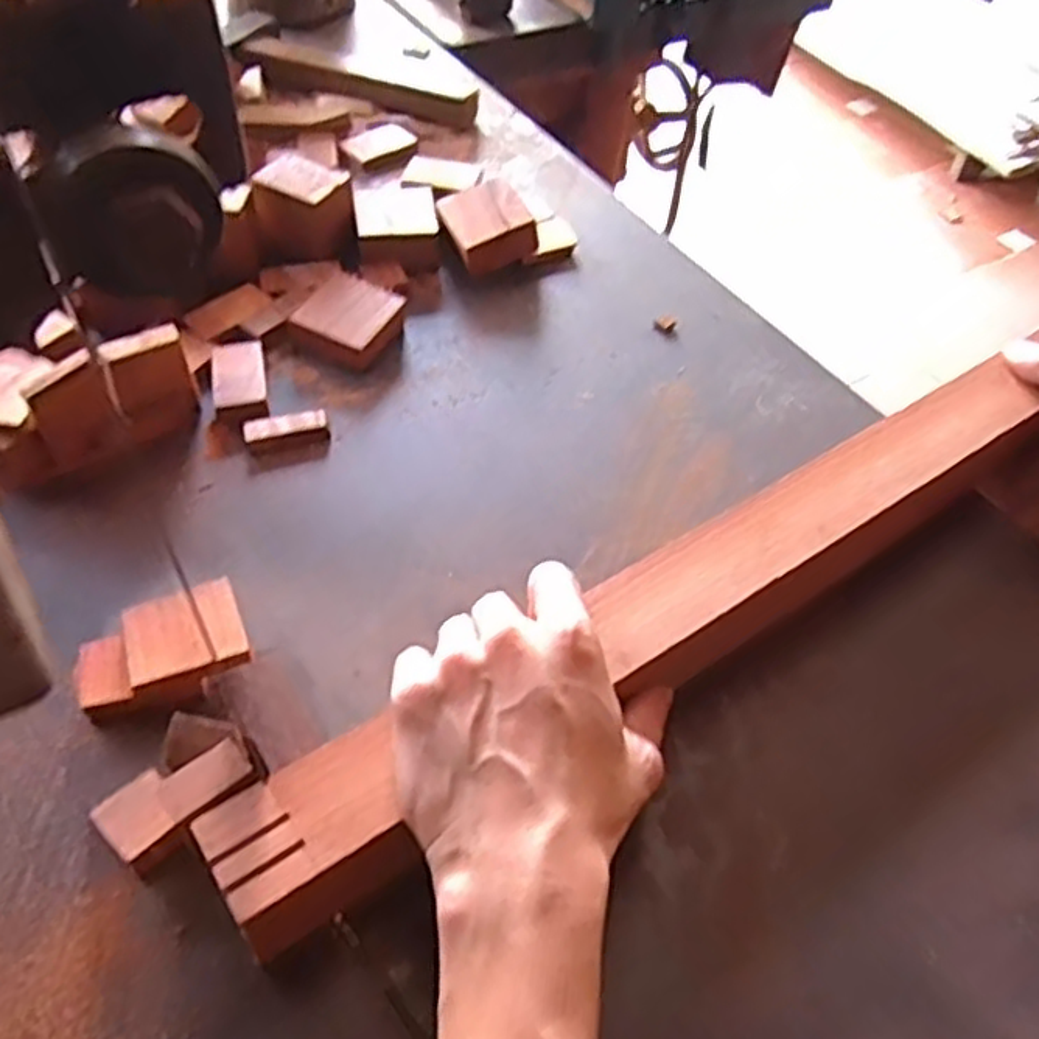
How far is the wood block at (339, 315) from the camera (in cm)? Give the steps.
Opposite edges: (304, 300), (393, 341)
Physical size ≈ 6.3 cm
Size in pixels = √((393 - 304)² + (341 - 300)²) = 98 px
Focal length ≈ 920 px
Distance = focal length × physical size / size in pixels = 920 × 6.3 / 98 = 59.1 cm
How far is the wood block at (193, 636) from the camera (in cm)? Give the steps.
Opposite edges: (124, 655), (242, 617)
Physical size ≈ 5.7 cm
Size in pixels = √((242 - 124)² + (655 - 617)²) = 124 px
Distance = focal length × physical size / size in pixels = 920 × 5.7 / 124 = 42.3 cm
